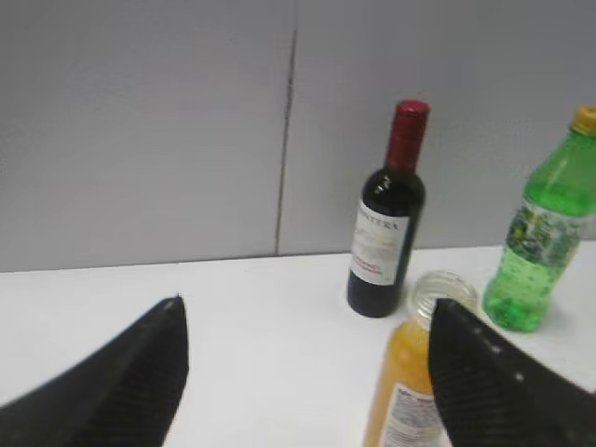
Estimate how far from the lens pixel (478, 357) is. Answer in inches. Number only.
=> 3.6
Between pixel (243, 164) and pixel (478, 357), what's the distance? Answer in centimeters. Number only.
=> 41.0
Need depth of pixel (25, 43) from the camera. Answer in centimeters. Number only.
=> 38.6
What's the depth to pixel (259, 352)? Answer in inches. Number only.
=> 17.9
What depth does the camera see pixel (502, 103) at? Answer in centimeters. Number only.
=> 48.0
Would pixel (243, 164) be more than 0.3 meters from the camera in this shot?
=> Yes.
